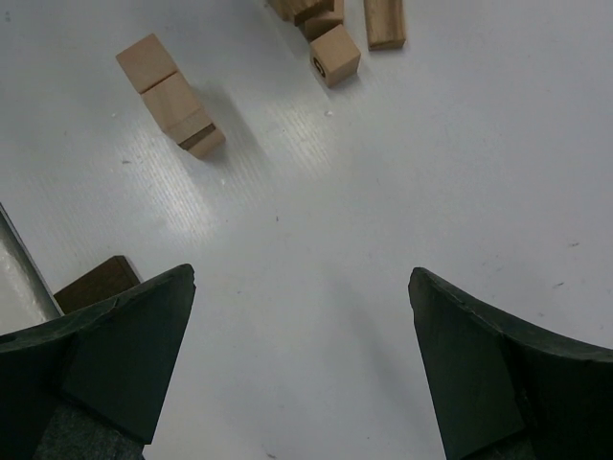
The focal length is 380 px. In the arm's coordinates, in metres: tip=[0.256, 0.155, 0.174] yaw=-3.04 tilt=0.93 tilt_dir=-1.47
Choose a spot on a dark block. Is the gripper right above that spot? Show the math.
Dark block: at (96, 283)
Spot straight below the gripper: (311, 261)
Error right in the image ≈ -0.172 m
Error up in the image ≈ -0.017 m
Image right, in the arm's axes = (cos(yaw), sin(yaw)) = (cos(-3.04), sin(-3.04)) = (-0.995, -0.101)
Image up, in the arm's axes = (-sin(yaw), cos(yaw)) = (0.101, -0.995)
Move = error right × image right + error up × image up = -0.172 × (-0.995, -0.101) + (-0.017) × (0.101, -0.995) = (0.169, 0.034) m
Target = tip + move = (0.256, 0.155) + (0.169, 0.034) = (0.425, 0.189) m
Length of the move = √(0.169² + 0.034²) = 0.172 m
Lined up (within 0.02 m)? 0.172 ≥ 0.02, so no
